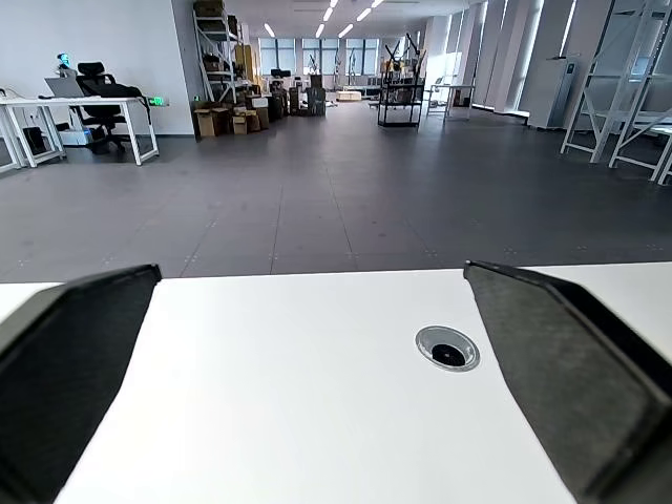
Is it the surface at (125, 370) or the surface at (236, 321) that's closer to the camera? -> The surface at (125, 370) is nearer the lens.
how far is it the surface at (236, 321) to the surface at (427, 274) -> Roughly 29.5 centimeters.
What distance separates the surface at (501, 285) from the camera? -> Depth: 8.1 centimeters.
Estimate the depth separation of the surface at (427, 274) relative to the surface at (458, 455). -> I'd say 24.6 centimeters.
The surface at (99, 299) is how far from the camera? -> Looks like 7.4 centimeters.
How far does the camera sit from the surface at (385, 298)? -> 44.6 centimeters, roughly.
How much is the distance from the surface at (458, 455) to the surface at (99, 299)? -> 28.0 centimeters or so.
